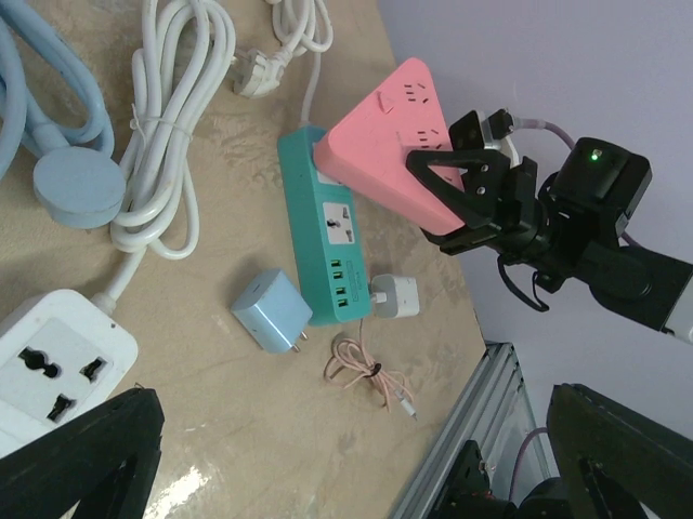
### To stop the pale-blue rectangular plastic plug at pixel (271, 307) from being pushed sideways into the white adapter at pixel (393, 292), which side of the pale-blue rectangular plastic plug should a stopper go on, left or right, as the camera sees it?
right

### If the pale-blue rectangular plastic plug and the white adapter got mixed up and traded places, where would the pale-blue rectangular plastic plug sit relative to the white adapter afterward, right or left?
right

